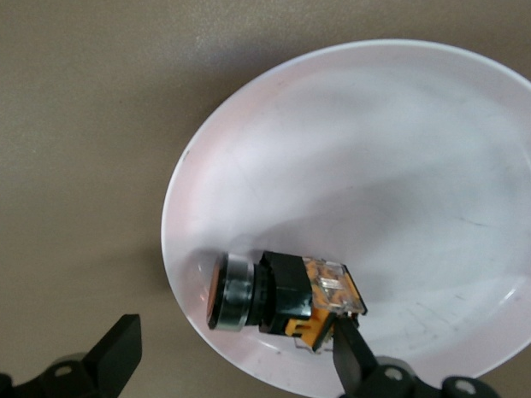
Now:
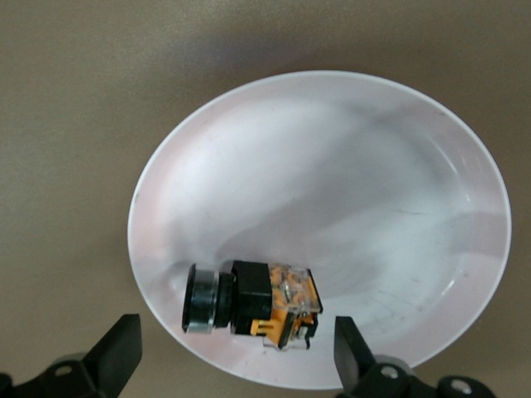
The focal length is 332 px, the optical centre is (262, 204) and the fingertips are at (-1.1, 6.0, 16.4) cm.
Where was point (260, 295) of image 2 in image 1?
[300, 291]
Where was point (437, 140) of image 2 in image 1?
[526, 147]
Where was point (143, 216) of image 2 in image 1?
[184, 180]
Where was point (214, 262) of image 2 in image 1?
[248, 251]
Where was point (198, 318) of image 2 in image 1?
[230, 314]
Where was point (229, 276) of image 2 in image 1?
[262, 268]
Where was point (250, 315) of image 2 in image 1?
[288, 313]
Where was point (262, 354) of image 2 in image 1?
[277, 353]
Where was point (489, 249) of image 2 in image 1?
out of view
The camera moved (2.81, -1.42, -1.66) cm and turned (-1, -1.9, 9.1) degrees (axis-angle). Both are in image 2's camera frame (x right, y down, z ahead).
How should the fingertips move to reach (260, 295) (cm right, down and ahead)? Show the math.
Match in image 1: (300, 291)
Lens distortion: small
Without the rotation = (300, 291) rotated by (1, 1.9, -9.1) degrees = (324, 277)
Shift in x = 324 - 260 = 64 px
Pixels from centre = 324 - 262 = 62 px
Depth = (focal length * move right - pixels from centre * move ahead) / shift = (332 * 2.81 - 62 * (-1.66)) / 64 = (932.92 - (-102.92)) / 64 = 1035.84 / 64 = 16.2 cm
Right of the camera = (x - centre x) * depth / focal length = (260 - 262) * 16.2 / 332 = -0.1 cm
Down from the camera = (y - centre y) * depth / focal length = (295 - 204) * 16.2 / 332 = 4.4 cm
Offset = (right, down, depth) - fingertips = (-0.1, 4.4, 16.2) - (-1.1, 6.0, 16.4) = (1.0, -1.6, -0.2) cm
Is that point where the fingertips would close? maybe
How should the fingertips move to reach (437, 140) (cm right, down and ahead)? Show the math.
Match in image 1: (526, 147)
Lens distortion: small
Without the rotation = (526, 147) rotated by (1, 1.9, -9.1) degrees = (532, 96)
Shift in x = 532 - 437 = 95 px
Pixels from centre = 532 - 262 = 270 px
Depth = (focal length * move right - pixels from centre * move ahead) / shift = (332 * 2.81 - 270 * (-1.66)) / 95 = (932.92 - (-448.2)) / 95 = 1381.12 / 95 = 14.5 cm
Right of the camera = (x - centre x) * depth / focal length = (437 - 262) * 14.5 / 332 = 7.6 cm
Down from the camera = (y - centre y) * depth / focal length = (140 - 204) * 14.5 / 332 = -2.8 cm
Offset = (right, down, depth) - fingertips = (7.6, -2.8, 14.5) - (-1.1, 6.0, 16.4) = (8.7, -8.8, -1.9) cm
Is that point where the fingertips would close? no
